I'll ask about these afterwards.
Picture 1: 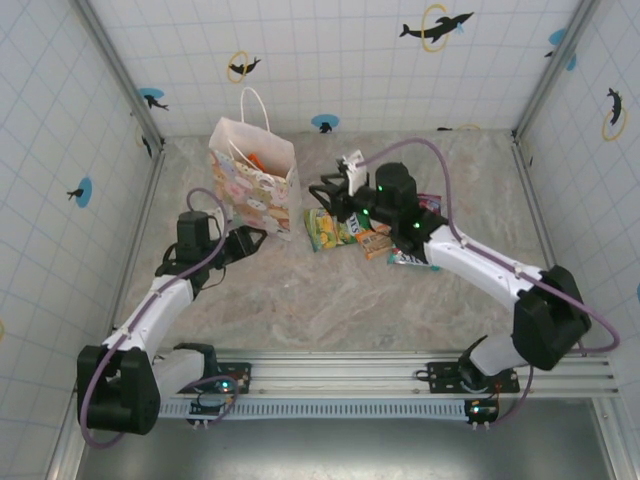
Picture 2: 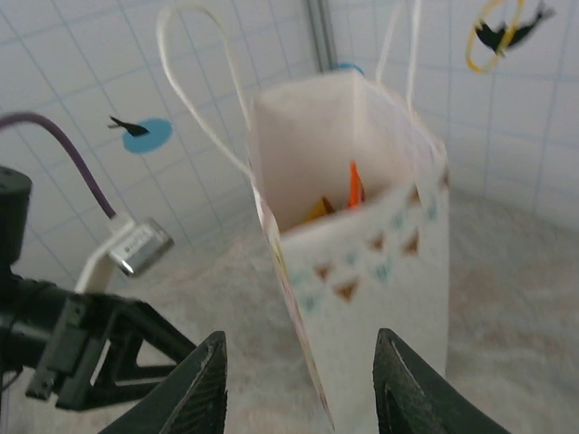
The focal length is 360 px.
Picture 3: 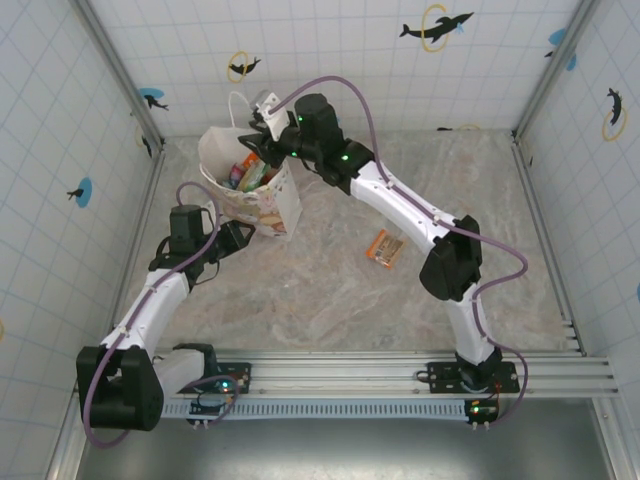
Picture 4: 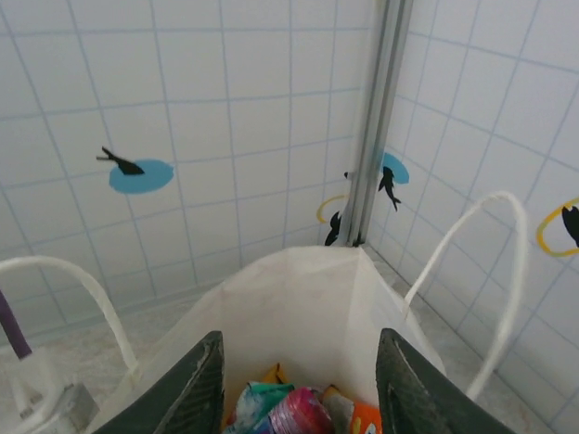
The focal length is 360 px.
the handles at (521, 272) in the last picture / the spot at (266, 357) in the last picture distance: 0.33 metres.
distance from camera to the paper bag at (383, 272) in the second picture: 0.21 metres.
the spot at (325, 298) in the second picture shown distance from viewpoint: 0.20 metres.
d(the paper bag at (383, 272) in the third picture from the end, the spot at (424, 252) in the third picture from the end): 0.03 metres.
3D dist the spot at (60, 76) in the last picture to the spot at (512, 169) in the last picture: 0.53 metres.
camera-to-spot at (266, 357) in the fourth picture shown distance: 0.32 metres.
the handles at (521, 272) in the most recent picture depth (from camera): 0.44 metres.
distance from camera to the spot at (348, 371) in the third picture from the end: 0.25 metres.
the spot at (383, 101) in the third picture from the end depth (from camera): 0.29 metres.
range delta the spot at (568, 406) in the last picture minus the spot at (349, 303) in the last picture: 0.14 metres.
